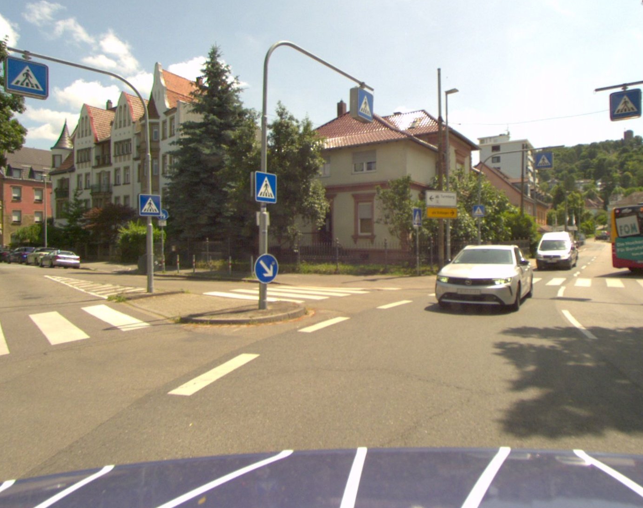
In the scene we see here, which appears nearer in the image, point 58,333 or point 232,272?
point 58,333

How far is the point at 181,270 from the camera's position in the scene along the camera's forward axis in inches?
1023

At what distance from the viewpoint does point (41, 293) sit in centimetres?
1550

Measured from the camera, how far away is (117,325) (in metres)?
9.01

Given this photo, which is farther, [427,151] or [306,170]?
[427,151]

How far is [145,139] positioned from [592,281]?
41582 millimetres

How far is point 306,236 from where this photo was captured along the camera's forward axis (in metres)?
28.0

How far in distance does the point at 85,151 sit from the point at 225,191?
37026 mm

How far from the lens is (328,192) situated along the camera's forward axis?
26.8m

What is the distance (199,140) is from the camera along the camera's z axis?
89.3ft

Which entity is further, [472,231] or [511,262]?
[472,231]

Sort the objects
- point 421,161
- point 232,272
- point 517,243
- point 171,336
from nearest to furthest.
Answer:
point 171,336
point 232,272
point 421,161
point 517,243

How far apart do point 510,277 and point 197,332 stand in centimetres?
653

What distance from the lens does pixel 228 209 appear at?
27265mm

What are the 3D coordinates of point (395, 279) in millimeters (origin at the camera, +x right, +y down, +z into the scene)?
(3317, 1090, 17927)

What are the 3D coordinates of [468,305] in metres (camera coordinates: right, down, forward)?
(3.27, 1.11, 8.98)

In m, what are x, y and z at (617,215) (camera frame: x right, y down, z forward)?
(13.46, -1.72, 17.72)

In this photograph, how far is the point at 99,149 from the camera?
53.5 m

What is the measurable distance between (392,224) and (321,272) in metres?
4.44

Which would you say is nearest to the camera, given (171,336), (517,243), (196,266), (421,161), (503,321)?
(171,336)

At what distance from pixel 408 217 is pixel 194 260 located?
14.2 meters

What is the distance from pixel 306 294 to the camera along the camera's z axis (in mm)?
13818

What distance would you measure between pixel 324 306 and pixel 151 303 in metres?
4.82
